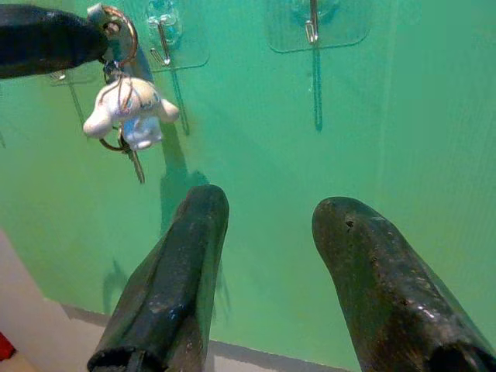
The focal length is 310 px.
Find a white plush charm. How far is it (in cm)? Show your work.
Position in the image: (132, 101)
Endpoints: (96, 98), (160, 127)
Size in pixels = √((160 - 96)² + (127 - 98)²) = 70 px
Real size ≈ 3.5 cm
Distance from the camera = focal length · real size / size in pixels = 310 · 3.5 / 70 = 15.5 cm
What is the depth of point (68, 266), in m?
0.349
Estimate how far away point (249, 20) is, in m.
0.164
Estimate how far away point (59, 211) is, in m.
0.295
